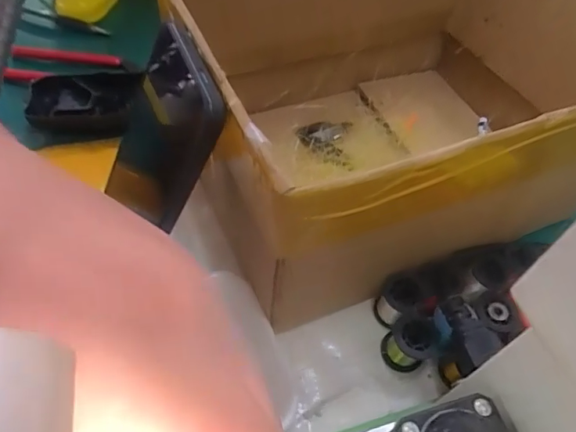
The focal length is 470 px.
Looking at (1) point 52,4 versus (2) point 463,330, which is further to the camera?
(1) point 52,4

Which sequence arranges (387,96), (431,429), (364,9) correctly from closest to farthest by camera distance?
(431,429) → (364,9) → (387,96)

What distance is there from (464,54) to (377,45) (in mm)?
80

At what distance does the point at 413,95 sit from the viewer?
1.468 feet

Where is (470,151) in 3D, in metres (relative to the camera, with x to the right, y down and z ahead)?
(0.081, -0.028, 0.209)

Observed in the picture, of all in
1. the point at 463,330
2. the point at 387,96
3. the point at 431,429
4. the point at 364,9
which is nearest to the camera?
the point at 431,429

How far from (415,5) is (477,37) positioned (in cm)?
5.9

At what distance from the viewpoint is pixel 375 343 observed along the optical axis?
30.1 cm

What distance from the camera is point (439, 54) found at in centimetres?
44.7

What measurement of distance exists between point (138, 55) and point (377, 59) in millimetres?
225

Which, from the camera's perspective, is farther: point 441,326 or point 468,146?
point 441,326

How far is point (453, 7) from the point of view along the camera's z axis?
416mm

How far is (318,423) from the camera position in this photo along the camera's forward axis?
274 mm

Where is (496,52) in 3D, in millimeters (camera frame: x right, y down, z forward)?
(176, -139, 401)

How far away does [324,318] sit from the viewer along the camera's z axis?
30.8 cm

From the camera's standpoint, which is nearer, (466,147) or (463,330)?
(466,147)

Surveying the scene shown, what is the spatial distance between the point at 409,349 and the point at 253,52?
9.39 inches

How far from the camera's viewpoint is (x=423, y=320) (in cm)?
28.4

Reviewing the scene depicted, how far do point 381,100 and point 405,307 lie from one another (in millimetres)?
215

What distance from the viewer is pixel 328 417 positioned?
10.84 inches

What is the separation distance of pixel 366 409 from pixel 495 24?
1.042 feet

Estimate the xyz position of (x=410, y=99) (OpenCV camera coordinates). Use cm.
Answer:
(11.5, -11.0, 44.5)

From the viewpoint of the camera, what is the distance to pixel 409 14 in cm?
41.0
